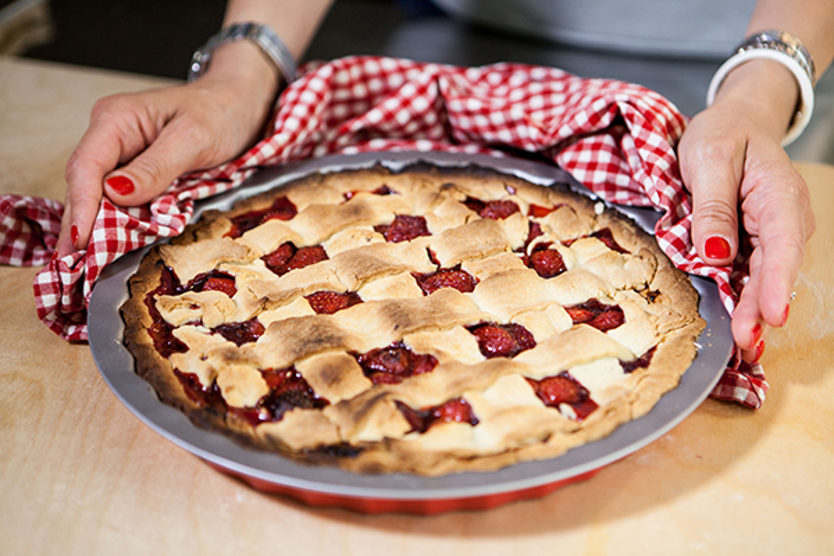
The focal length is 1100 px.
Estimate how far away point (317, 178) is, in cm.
64.0
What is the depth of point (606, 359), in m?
0.508
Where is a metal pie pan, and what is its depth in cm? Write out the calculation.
Pixel: (394, 485)
Edge pixels: (99, 363), (705, 396)
Size in the image = sqrt((705 - 99)^2 + (396 - 363)^2) = 607 px
Physical size: about 25.3 cm
Distance from the camera = focal length * physical size / size in the image = 1100 * 25.3 / 607 = 45.8 cm
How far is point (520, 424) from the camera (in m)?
0.468
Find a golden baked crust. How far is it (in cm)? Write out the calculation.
Pixel: (413, 310)
Edge pixels: (125, 319), (701, 323)
Size in the image = sqrt((701 - 125)^2 + (323 - 319)^2) = 576 px
Physical size: about 27.6 cm
Distance from the camera = focal length * physical size / size in the image = 1100 * 27.6 / 576 = 52.7 cm
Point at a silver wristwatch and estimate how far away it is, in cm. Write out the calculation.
Pixel: (256, 38)
Edge pixels: (195, 52), (287, 49)
Size in the image = sqrt((287 - 195)^2 + (52 - 49)^2) = 92 px
Physical size: about 5.8 cm
Distance from the camera = focal length * physical size / size in the image = 1100 * 5.8 / 92 = 69.3 cm
